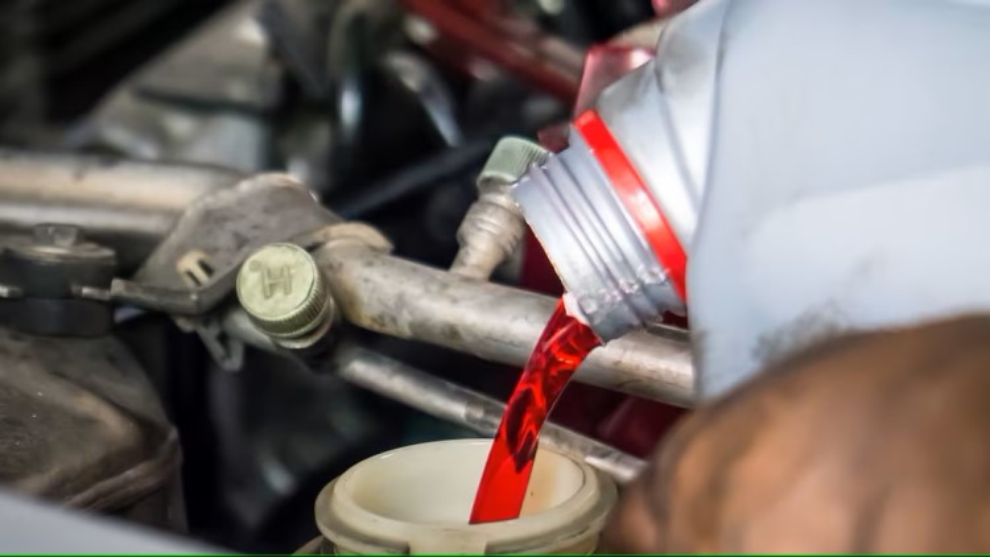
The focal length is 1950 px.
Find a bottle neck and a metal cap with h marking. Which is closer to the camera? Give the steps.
Bottle neck: at (603, 231), depth ≈ 41.8 cm
Metal cap with h marking: at (284, 292), depth ≈ 50.5 cm
Compare the depths: 41.8 < 50.5
Closer to the camera: bottle neck
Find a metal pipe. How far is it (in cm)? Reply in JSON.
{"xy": [440, 397], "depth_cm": 52.2}
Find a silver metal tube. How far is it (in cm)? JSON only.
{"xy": [491, 322], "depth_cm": 49.7}
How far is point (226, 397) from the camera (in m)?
0.684
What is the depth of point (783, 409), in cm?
34.6
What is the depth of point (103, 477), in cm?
50.8
